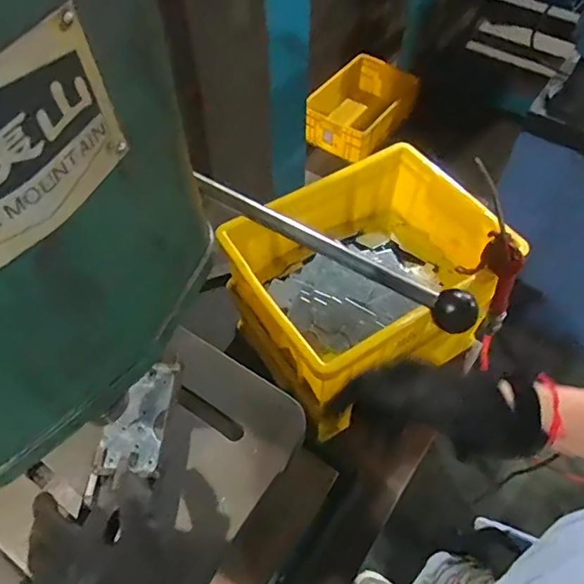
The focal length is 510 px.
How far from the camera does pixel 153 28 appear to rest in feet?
3.867

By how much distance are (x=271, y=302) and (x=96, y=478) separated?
27.9cm

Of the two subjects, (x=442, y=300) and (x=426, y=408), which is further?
(x=426, y=408)

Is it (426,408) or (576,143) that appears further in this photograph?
(576,143)

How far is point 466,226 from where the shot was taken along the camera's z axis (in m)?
0.751

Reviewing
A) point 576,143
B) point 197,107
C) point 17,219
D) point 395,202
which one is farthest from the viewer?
point 197,107

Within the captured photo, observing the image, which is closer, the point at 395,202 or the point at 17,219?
the point at 17,219

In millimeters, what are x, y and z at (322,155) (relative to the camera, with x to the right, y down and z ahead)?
(146, -651, 2444)

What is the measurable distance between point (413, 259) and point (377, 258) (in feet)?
0.190

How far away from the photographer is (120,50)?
1.218 metres

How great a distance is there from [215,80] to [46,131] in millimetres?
1139

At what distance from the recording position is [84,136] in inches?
6.32

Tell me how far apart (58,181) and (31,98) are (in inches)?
0.99

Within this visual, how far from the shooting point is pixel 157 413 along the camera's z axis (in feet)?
1.519

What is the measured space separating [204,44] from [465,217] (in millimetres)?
741

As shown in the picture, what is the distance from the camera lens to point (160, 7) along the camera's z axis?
115.0 cm

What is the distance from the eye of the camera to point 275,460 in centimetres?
47.2

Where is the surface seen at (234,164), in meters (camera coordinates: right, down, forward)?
(-0.147, -0.328, 1.319)

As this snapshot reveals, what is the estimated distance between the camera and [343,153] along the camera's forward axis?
2297mm

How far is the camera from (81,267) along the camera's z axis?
0.178 meters

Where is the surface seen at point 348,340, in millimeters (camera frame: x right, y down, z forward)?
(76, 64, 687)

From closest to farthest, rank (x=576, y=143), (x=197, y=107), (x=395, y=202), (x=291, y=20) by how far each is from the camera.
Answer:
(x=395, y=202) → (x=291, y=20) → (x=576, y=143) → (x=197, y=107)

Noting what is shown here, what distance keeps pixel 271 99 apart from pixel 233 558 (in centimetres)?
90.1
